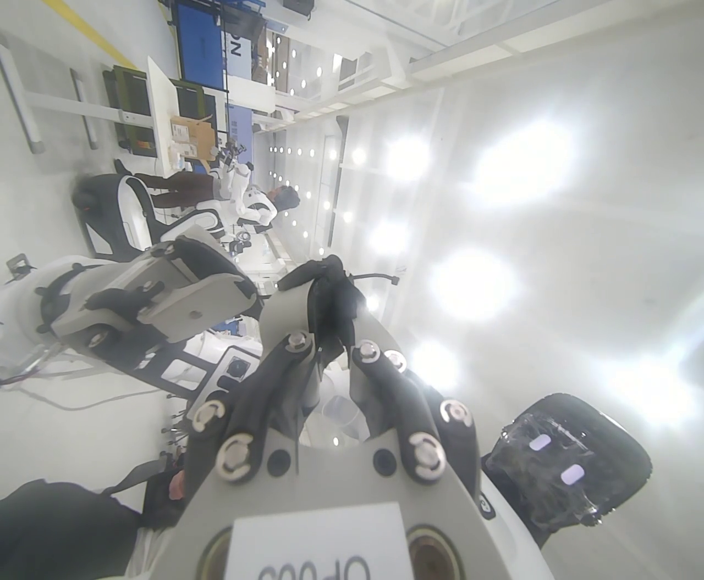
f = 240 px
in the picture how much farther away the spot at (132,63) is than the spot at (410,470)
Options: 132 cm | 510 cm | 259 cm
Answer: 259 cm
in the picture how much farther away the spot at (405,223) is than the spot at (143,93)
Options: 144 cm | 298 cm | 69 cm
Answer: 298 cm
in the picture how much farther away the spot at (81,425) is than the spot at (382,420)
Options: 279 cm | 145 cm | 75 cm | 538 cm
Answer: 145 cm
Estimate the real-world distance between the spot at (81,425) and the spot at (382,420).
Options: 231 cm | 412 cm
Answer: 231 cm
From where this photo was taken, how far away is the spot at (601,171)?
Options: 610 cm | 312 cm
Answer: 312 cm
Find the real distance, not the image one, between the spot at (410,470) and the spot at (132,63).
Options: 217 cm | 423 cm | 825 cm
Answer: 423 cm
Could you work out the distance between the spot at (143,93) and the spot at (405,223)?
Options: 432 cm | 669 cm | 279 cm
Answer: 432 cm
